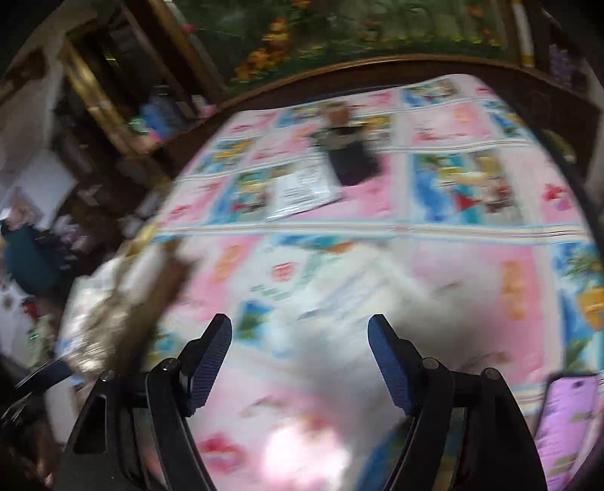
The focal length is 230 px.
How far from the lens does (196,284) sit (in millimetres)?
261

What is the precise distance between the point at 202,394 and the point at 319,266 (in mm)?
155

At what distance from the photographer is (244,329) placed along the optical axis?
20.3cm

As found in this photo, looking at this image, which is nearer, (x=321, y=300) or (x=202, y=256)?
(x=321, y=300)

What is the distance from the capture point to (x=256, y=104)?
110.7cm

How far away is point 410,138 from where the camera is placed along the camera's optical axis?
0.271 m

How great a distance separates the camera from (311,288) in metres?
0.201

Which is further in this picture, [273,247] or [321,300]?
[273,247]

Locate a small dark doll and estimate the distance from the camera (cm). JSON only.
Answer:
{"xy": [351, 159], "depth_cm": 22.7}

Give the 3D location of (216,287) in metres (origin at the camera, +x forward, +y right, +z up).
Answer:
(0.244, -0.092, -0.035)

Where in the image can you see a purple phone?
(566, 416)

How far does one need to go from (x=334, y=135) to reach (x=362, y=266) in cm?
15.1

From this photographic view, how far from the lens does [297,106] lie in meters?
0.507

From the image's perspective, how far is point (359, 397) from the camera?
0.443ft

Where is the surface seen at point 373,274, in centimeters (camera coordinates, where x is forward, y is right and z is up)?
(18.5, 6.0, -1.5)

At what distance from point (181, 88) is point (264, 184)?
145.5cm

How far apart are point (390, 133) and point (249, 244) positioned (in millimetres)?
258

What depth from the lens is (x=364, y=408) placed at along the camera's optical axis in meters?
0.129

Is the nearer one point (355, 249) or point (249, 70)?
point (355, 249)
